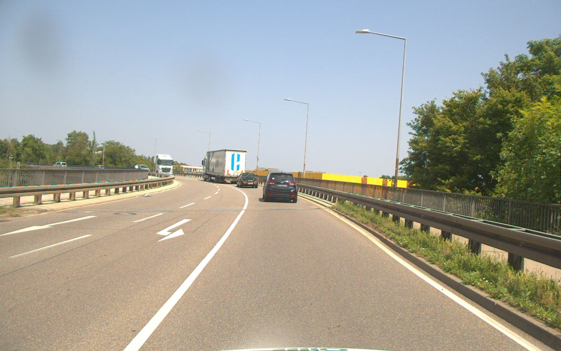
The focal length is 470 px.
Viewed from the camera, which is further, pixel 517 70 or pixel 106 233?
pixel 517 70

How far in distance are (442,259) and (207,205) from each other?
15.2 m

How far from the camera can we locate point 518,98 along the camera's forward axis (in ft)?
64.1

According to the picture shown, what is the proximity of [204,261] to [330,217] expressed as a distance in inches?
374

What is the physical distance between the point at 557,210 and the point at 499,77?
542 inches

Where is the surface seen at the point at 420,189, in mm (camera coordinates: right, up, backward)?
(6542, -783, -22791)

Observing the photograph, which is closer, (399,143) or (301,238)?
(301,238)

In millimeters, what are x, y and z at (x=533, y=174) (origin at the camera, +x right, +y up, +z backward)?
(6786, -37, -12870)

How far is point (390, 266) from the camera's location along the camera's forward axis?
8.07 meters

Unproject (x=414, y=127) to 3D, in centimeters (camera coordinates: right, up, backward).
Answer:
(721, 241, -2637)

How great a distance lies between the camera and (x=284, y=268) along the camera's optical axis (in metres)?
7.79

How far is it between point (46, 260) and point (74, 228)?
4.33 m

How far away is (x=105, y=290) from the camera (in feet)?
20.0

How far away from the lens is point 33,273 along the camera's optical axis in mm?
6953

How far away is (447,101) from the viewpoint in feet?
77.0

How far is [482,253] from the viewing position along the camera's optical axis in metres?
7.78

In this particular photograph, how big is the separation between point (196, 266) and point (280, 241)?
329 cm

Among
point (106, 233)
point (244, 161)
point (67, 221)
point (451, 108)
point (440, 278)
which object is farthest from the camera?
point (244, 161)

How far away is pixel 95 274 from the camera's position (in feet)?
23.1

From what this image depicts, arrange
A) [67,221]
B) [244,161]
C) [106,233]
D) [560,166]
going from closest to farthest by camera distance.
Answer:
[560,166] → [106,233] → [67,221] → [244,161]

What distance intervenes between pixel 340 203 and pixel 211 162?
46.3 meters

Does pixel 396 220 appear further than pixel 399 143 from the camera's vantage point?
No

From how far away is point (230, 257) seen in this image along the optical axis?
860 cm
